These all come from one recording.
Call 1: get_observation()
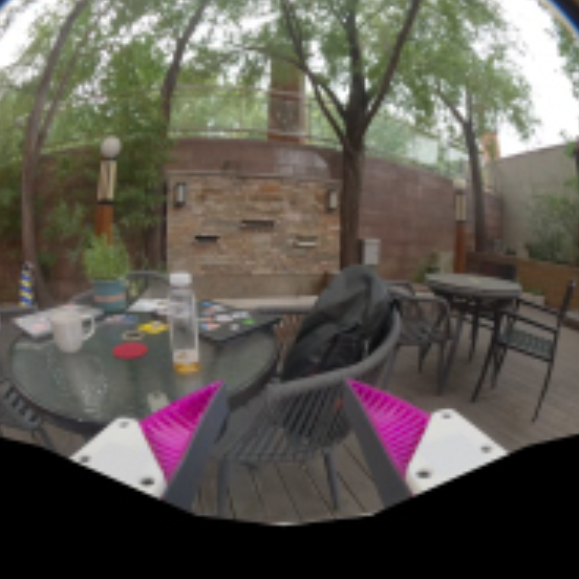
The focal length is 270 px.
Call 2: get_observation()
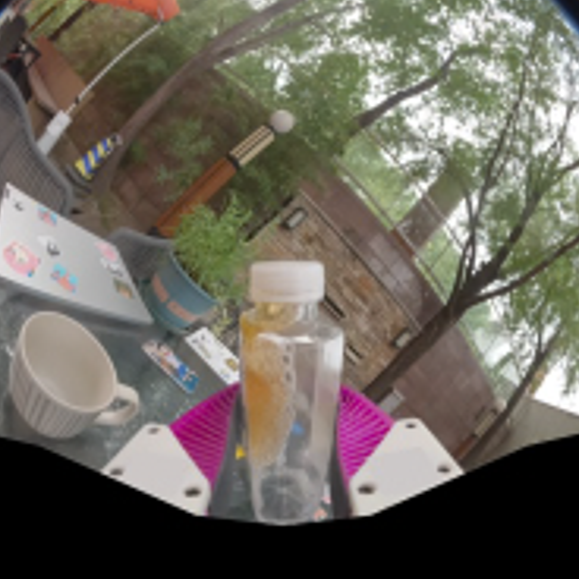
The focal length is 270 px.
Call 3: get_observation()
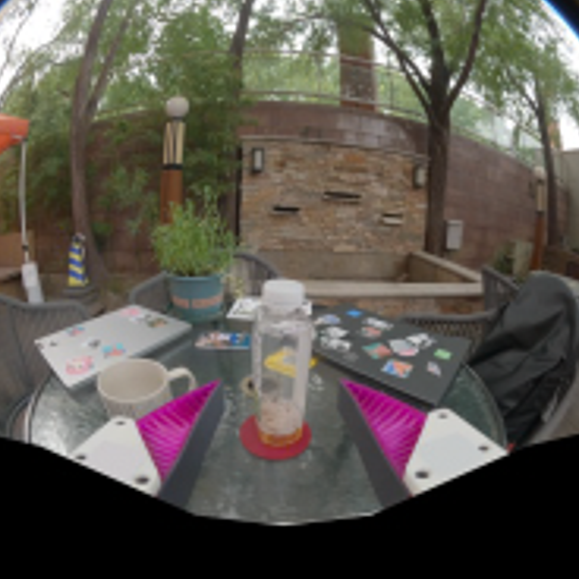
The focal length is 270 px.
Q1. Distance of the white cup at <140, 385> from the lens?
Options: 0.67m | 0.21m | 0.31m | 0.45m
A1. 0.31m

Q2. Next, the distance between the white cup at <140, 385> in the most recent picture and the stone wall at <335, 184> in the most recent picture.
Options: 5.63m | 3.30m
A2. 3.30m

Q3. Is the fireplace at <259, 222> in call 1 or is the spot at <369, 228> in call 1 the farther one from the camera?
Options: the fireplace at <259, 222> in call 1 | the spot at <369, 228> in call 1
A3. the spot at <369, 228> in call 1

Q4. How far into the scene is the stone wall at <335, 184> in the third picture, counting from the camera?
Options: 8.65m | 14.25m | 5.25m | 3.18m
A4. 3.18m

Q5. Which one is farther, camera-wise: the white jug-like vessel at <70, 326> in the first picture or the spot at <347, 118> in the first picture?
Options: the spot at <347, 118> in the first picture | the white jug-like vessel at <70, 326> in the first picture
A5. the spot at <347, 118> in the first picture

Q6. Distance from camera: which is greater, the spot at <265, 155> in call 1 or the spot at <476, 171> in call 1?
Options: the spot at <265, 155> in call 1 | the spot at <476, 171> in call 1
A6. the spot at <476, 171> in call 1

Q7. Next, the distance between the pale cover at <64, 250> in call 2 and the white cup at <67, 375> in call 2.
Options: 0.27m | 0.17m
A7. 0.27m

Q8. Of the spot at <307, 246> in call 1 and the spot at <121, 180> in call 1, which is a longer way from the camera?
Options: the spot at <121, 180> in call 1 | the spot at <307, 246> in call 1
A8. the spot at <307, 246> in call 1

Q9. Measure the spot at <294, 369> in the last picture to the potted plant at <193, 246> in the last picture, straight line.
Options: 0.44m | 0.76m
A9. 0.44m

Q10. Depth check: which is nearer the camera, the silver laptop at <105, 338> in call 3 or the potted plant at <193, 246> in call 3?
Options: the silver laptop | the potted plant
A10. the silver laptop

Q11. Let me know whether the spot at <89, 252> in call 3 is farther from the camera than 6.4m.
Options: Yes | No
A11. No

